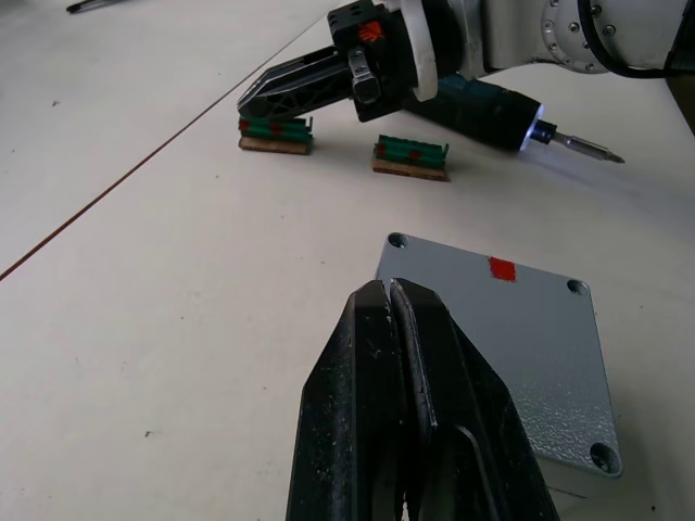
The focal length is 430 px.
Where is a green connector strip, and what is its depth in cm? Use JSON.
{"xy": [389, 149], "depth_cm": 26.6}
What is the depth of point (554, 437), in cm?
11.4
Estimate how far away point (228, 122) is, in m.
0.29
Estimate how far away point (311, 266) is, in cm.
21.1
